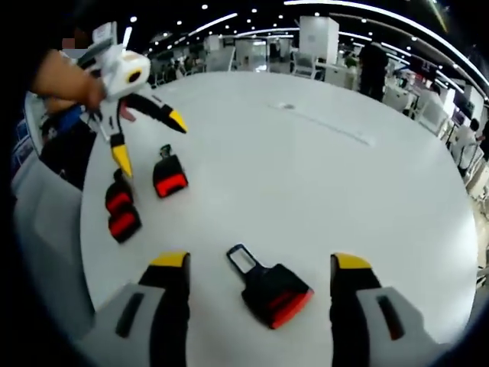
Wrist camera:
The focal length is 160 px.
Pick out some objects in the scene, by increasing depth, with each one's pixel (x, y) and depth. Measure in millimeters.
- black seat belt buckle: [276, 294], 106 mm
- black seat belt buckle: [169, 177], 204 mm
- white chair: [304, 65], 2446 mm
- white chair: [158, 79], 3981 mm

